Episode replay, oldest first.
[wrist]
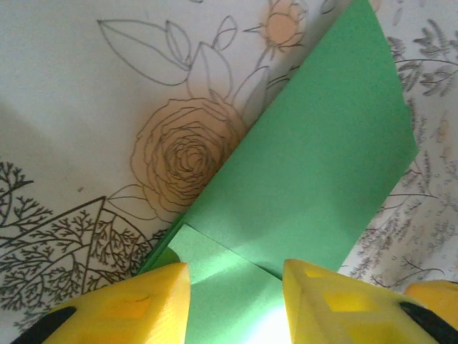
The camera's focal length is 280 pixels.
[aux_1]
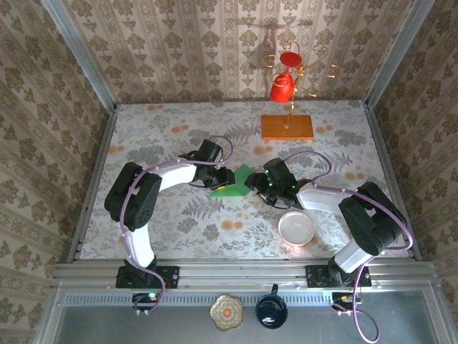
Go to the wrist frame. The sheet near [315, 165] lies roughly five centimetres from the fingertips.
